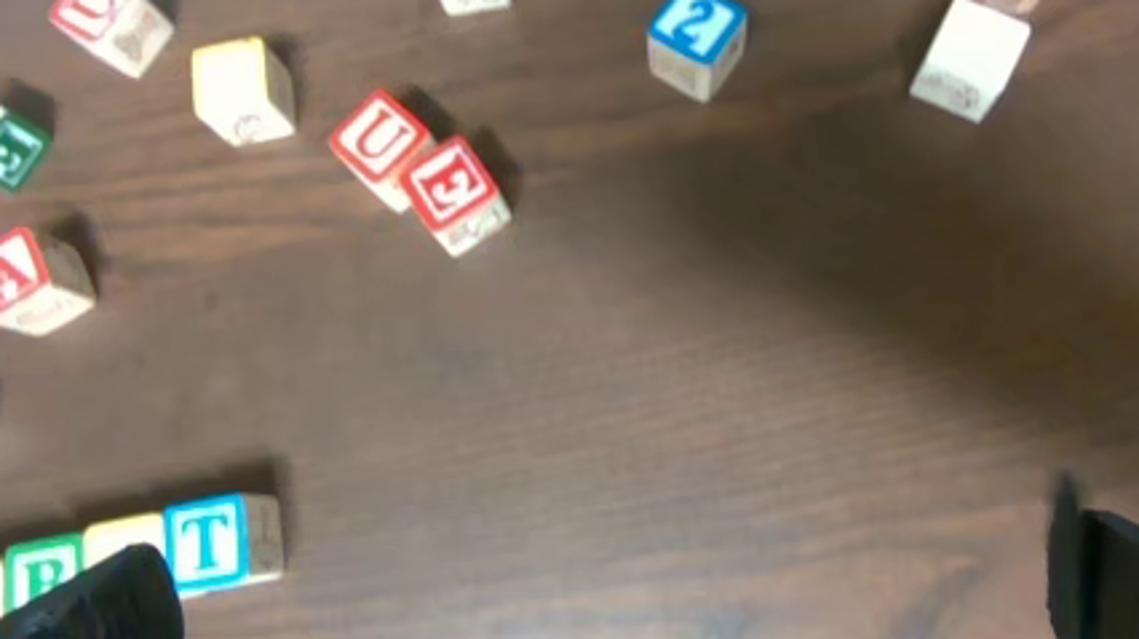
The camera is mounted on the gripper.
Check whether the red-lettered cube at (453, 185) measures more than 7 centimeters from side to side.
No
